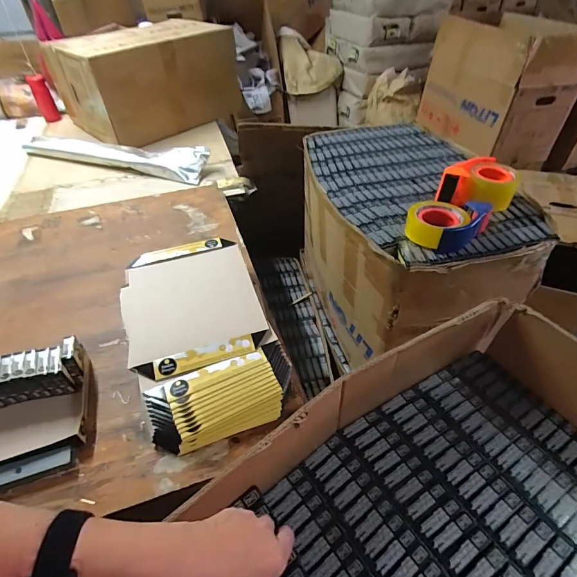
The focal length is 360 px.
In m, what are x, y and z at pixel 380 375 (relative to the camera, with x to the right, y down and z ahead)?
(0.126, 0.120, 0.496)

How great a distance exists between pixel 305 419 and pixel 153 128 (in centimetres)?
166.4

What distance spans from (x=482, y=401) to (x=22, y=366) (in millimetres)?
760

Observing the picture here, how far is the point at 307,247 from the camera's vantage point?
1.32 meters

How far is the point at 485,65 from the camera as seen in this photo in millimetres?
1496

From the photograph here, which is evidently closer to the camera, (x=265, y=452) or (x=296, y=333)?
(x=265, y=452)

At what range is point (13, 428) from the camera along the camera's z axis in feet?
2.04

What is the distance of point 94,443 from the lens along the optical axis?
0.60 m

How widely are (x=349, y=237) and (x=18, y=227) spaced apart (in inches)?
37.75

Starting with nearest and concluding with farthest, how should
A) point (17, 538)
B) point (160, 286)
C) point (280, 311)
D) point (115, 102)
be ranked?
point (17, 538)
point (160, 286)
point (280, 311)
point (115, 102)

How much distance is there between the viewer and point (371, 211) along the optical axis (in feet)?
2.49

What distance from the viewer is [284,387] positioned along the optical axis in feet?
2.02

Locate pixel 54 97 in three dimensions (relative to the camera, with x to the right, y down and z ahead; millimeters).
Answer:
(-1149, -935, 1768)

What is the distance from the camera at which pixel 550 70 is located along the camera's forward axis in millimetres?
1372

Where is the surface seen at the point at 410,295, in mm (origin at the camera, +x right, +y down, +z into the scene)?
(223, 12, 659)

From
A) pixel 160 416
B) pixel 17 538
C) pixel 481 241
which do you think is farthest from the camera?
pixel 481 241

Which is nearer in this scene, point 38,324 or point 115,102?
point 38,324

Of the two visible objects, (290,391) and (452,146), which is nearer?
(290,391)

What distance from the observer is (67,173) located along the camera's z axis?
1.41 meters

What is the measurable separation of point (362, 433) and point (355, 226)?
0.38 metres

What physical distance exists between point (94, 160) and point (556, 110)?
1.89 metres

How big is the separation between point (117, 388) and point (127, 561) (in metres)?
0.45

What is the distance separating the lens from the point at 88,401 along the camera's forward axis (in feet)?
2.09
